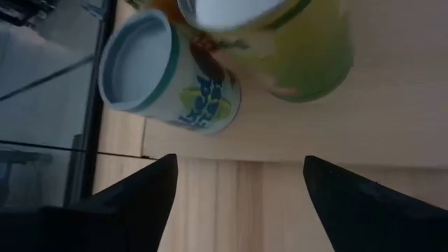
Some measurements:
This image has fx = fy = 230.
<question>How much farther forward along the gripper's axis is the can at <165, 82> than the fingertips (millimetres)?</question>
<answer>33 millimetres</answer>
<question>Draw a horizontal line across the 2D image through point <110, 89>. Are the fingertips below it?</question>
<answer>yes</answer>
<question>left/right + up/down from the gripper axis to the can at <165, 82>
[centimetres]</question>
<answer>4.4 centimetres to the left; 3.6 centimetres up</answer>
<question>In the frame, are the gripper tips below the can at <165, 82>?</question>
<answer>yes</answer>
